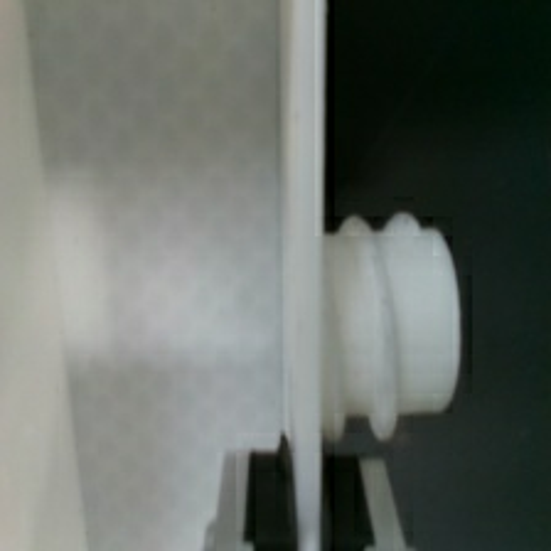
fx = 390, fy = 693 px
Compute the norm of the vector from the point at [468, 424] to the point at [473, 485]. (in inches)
0.6 inches
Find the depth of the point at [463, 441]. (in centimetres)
13.4 centimetres
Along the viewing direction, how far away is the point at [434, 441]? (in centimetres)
13.3 centimetres
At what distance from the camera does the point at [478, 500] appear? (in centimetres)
13.8 centimetres
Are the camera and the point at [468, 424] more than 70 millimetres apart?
yes
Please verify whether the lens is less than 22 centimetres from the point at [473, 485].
yes
